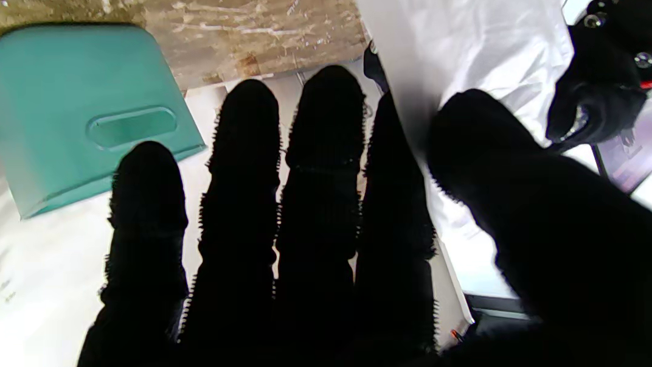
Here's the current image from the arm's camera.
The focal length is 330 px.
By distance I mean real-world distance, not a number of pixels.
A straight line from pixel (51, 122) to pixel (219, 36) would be 25.5cm long.
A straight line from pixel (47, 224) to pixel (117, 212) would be 61.1cm long.
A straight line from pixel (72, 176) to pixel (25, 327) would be 44.6cm long.
